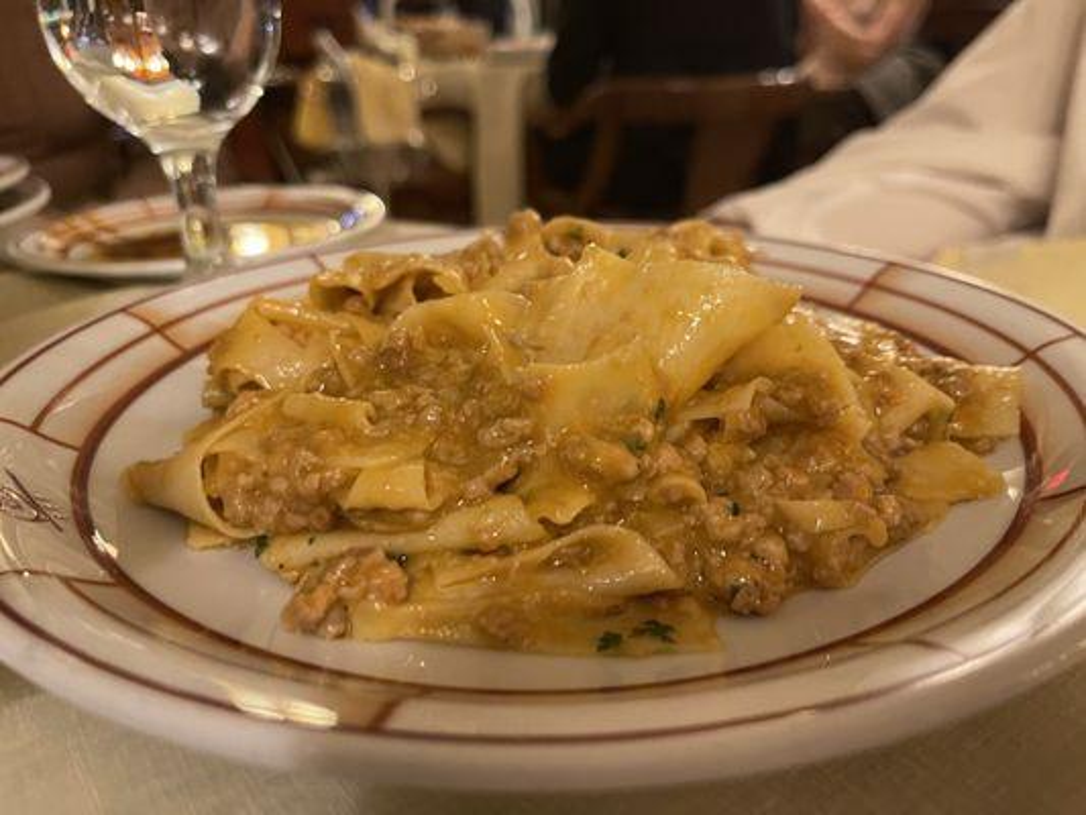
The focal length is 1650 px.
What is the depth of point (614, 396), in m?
0.976
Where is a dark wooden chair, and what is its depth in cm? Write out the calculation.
Pixel: (671, 102)
Edge pixels: (528, 164), (816, 94)
Apparent size = √((816 - 528)² + (164 - 94)²) = 296 px
Physical size ≈ 43.0 cm
Depth = focal length × physical size / apparent size = 1650 × 43.0 / 296 = 239.7 cm
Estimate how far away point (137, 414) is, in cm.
106.2
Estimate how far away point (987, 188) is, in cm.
166.7
